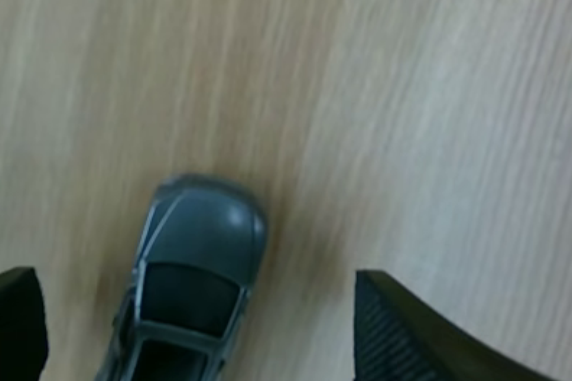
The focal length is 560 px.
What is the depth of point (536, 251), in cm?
13.7
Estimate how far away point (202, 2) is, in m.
0.125
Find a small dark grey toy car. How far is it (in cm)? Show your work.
Location: (202, 241)
Endpoints: (120, 308), (231, 344)
Size in the image = sqrt((231 - 120)^2 + (344 - 308)^2) = 117 px
Real size ≈ 2.5 cm
Depth = focal length * real size / size in the image = 560 * 2.5 / 117 = 12.0 cm
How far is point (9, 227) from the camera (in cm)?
12.9
